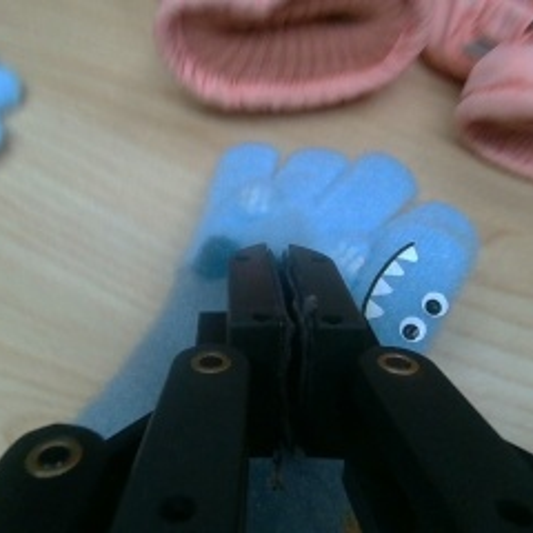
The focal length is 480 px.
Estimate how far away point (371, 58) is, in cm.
17.9
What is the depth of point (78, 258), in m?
0.151
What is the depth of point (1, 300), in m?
0.142
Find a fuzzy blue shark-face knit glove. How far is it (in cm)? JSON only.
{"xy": [325, 203], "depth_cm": 12.2}
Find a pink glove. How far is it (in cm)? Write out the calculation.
Position in the image: (258, 54)
Endpoints: (163, 55), (416, 55)
Size in pixels = 416 − 163 = 253 px
Real size ≈ 9.3 cm
Depth = focal length × real size ÷ size in pixels = 480 × 9.3 ÷ 253 = 17.6 cm
